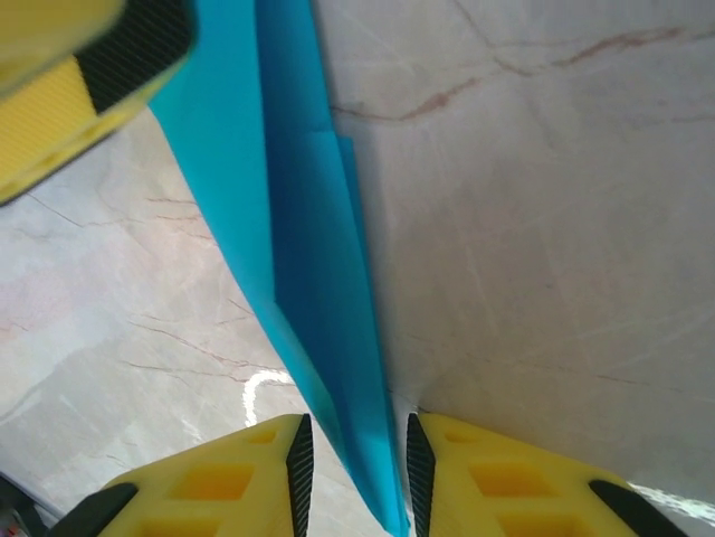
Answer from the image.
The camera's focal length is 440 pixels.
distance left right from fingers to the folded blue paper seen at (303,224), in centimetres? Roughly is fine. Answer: 1 cm left
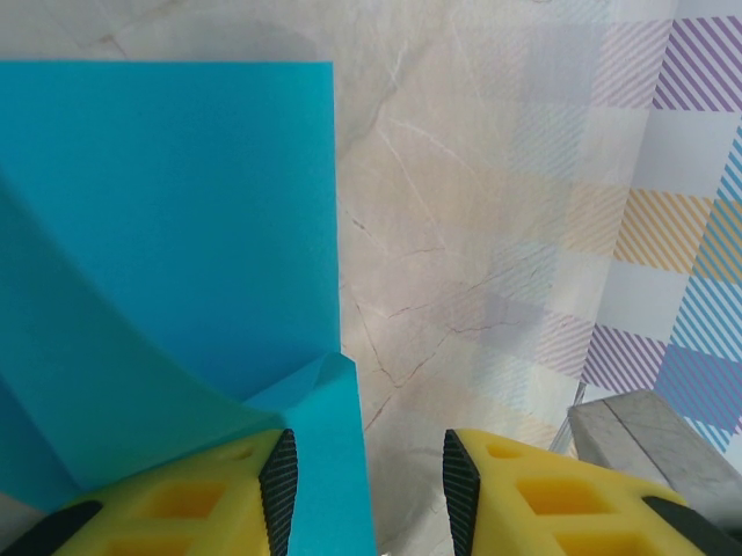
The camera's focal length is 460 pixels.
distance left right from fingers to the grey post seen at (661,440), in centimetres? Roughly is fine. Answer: 7 cm right
